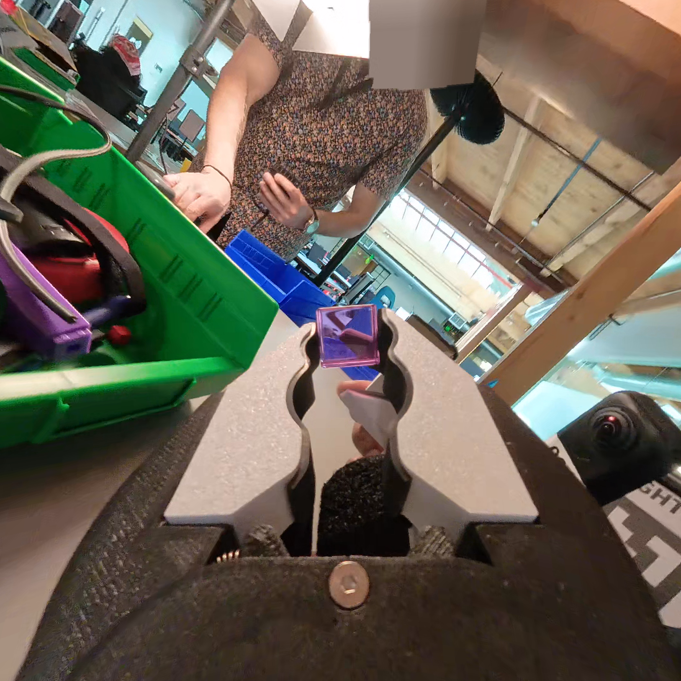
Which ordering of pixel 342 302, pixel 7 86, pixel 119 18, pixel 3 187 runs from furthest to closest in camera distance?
pixel 119 18 → pixel 342 302 → pixel 7 86 → pixel 3 187

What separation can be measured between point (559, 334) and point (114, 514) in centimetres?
184.0

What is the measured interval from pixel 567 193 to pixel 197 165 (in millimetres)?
4652

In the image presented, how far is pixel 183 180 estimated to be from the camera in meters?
0.642

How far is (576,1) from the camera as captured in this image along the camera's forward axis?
1786 millimetres

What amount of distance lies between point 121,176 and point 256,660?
1.152 feet

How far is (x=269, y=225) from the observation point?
1019mm

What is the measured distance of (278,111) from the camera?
90.7cm

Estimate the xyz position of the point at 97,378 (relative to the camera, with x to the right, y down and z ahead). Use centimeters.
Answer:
(-10.6, 1.7, 14.9)

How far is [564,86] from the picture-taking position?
1.803 metres

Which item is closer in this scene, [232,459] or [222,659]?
[222,659]

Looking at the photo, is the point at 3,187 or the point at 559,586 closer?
the point at 559,586

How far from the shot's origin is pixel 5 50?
1477 mm

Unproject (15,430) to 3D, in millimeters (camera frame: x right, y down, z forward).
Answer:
(-119, 33, 125)

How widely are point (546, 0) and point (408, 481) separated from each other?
2756 mm

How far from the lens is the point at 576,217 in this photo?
14.143 ft

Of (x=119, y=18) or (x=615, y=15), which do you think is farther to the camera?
(x=119, y=18)

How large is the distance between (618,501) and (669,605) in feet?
0.445

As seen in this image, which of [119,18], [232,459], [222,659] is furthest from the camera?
[119,18]

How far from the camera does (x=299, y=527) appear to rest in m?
0.201

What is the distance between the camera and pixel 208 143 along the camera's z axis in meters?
0.738

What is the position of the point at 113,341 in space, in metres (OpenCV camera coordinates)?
(-0.168, 0.001, 0.254)

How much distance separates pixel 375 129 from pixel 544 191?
14.781ft
